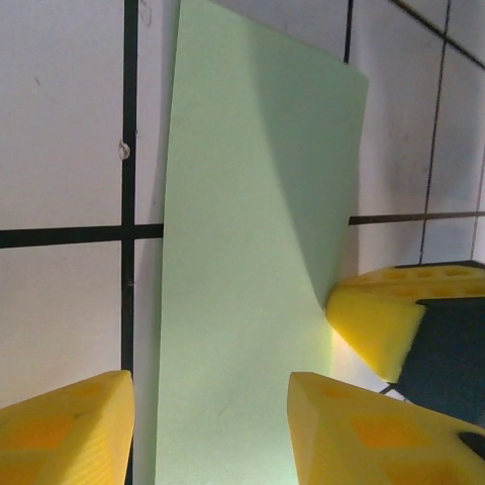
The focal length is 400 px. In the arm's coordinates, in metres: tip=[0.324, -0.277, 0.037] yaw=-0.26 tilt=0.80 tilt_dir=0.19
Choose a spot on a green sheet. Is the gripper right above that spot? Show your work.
Green sheet: pixel (267, 121)
Where the gripper would land: (142, 354)
Offset right in the picture ~ 0.049 m
Offset up in the picture ~ 0.069 m
Picture right, in the arm's axes = (cos(yaw), sin(yaw)) = (cos(-0.26), sin(-0.26)) = (0.966, -0.257)
Picture up, in the arm's axes = (-sin(yaw), cos(yaw)) = (0.257, 0.966)
Move = offset right * picture right + offset up * picture up = 0.049 * (0.966, -0.257) + 0.069 * (0.257, 0.966) = (0.065, 0.054) m
Goal = tip + move = (0.324, -0.277) + (0.065, 0.054) = (0.389, -0.223) m
Distance to move = sqrt(0.065**2 + 0.054**2) = 0.085 m
Lined up (within 0.02 m)? 0.085 >= 0.02, so no
